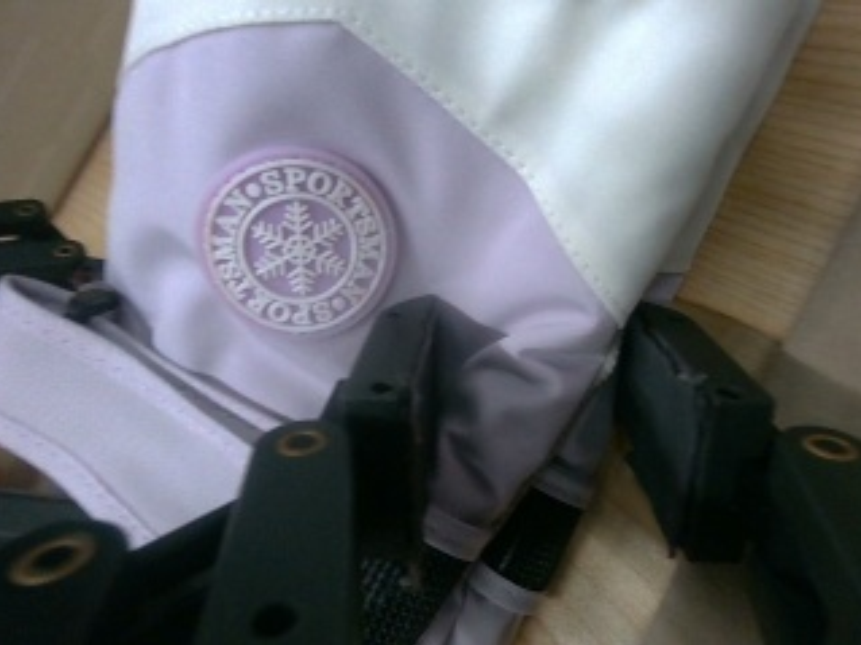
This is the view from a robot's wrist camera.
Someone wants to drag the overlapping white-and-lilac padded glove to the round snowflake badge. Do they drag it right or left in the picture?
left
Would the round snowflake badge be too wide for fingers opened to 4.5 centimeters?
no
